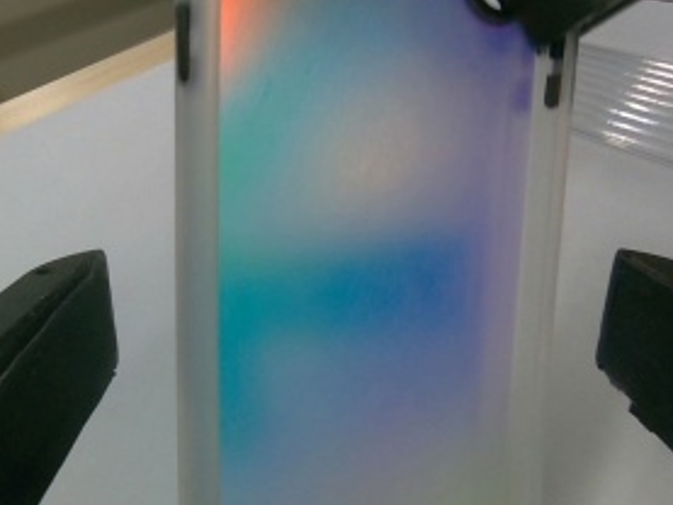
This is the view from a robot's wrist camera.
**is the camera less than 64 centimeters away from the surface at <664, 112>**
Yes.

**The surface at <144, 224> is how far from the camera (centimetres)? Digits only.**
25.1

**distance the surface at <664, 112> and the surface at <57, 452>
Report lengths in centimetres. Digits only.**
31.2

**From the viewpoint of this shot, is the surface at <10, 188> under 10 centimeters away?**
No.

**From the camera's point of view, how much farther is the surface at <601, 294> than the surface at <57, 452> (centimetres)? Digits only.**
11.9

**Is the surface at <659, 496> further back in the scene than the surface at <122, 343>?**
No.

